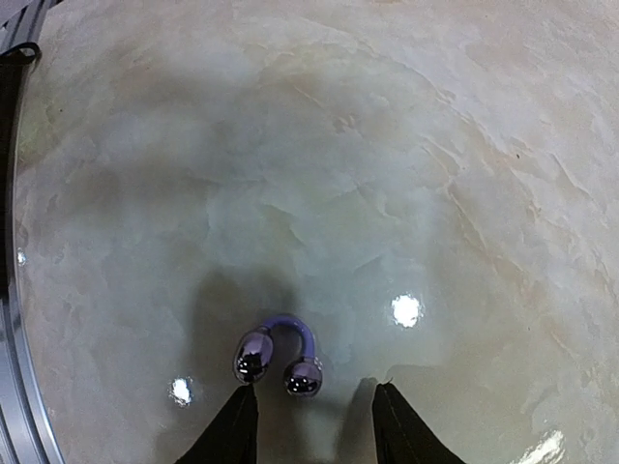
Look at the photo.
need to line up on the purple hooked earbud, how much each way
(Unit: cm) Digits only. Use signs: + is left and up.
+0.3, +0.5
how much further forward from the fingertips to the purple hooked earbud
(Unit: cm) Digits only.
0.7
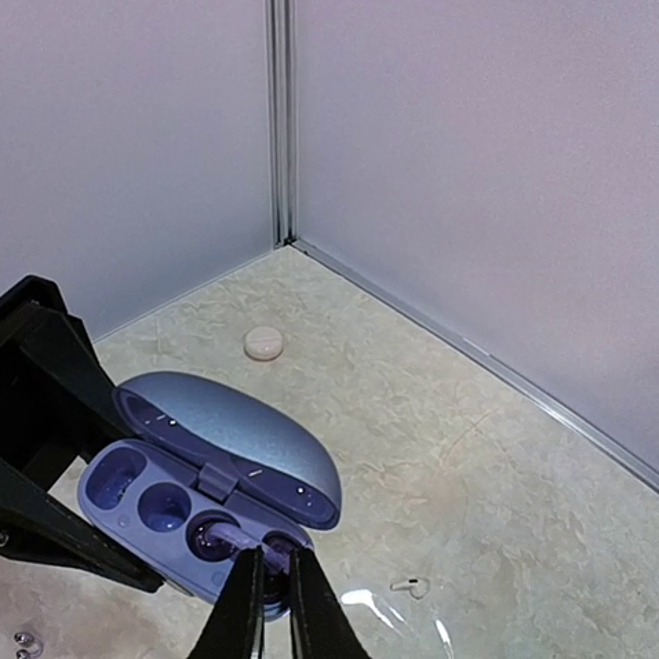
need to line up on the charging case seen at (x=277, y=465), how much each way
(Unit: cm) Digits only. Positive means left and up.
-0.1, +2.0
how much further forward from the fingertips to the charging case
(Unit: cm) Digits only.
1.2
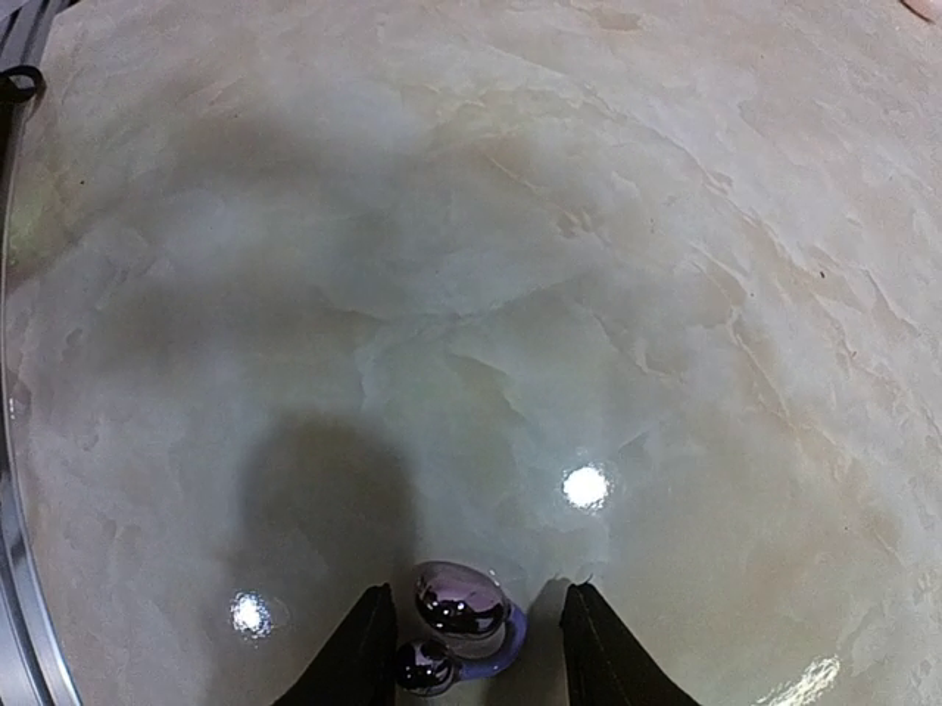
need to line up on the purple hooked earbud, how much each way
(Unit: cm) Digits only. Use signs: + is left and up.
+0.4, +0.9
